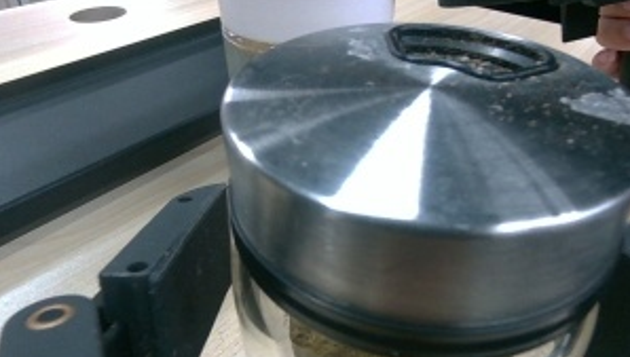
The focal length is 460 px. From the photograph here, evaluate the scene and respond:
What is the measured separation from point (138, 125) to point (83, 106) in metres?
0.04

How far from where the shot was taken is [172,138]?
22.1cm

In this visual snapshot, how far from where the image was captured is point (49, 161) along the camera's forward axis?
8.07 inches

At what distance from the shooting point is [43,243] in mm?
178

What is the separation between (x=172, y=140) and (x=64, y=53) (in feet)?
0.54

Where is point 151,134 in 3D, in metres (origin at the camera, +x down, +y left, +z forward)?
(-0.021, 0.077, 0.221)

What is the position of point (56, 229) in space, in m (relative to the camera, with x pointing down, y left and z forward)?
(0.020, 0.101, 0.184)

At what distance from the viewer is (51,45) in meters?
0.34

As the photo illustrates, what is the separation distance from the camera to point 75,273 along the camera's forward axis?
0.542 ft

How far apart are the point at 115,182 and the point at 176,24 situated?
0.21 m

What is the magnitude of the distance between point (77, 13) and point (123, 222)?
289mm

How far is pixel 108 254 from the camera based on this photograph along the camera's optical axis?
172mm

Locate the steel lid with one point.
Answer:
(438, 151)

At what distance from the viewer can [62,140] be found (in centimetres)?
21.8

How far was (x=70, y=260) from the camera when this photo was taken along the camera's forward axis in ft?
0.56

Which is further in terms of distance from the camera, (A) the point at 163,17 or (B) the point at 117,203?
(A) the point at 163,17
